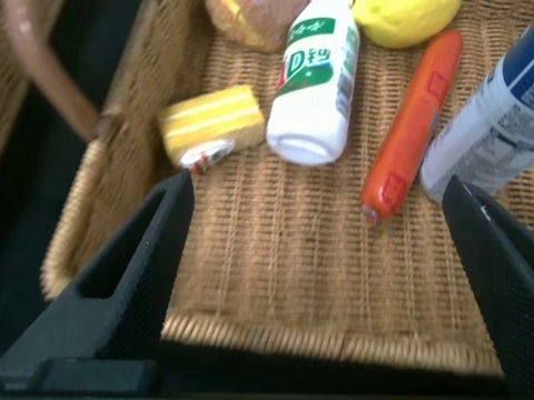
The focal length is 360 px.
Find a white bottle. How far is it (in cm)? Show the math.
Pixel: (314, 83)
Endpoints: (281, 76), (354, 86)
Size in the image = √((354 − 281)² + (86 − 76)²) = 74 px
Physical size ≈ 4.8 cm
Distance = focal length × physical size ÷ size in the image = 360 × 4.8 ÷ 74 = 23.4 cm
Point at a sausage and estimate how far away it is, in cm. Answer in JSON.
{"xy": [411, 121], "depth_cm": 23.7}
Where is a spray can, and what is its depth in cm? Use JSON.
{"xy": [527, 106], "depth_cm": 15.5}
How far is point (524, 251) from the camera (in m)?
0.10
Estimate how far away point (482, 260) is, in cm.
10.5
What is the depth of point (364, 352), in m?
0.15
